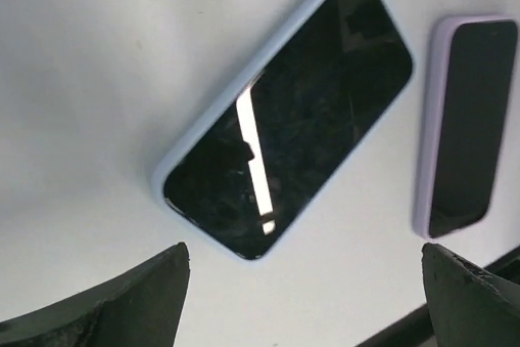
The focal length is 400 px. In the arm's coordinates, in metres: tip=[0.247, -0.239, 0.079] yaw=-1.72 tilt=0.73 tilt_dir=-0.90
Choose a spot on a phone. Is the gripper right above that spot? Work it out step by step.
Phone: at (254, 160)
Spot straight below the gripper: (241, 205)
Gap right in the image ≈ 0.009 m
Gap up in the image ≈ 0.023 m
Image right, in the arm's axes = (cos(yaw), sin(yaw)) = (cos(-1.72), sin(-1.72)) = (-0.149, -0.989)
Image up, in the arm's axes = (-sin(yaw), cos(yaw)) = (0.989, -0.149)
Move = gap right · image right + gap up · image up = 0.009 · (-0.149, -0.989) + 0.023 · (0.989, -0.149) = (0.021, -0.012) m
Target = tip + move = (0.247, -0.239) + (0.021, -0.012) = (0.268, -0.251) m
Distance to move = √(0.021² + (-0.012)²) = 0.024 m
Lined up (within 0.02 m)? 0.024 ≥ 0.02, so no
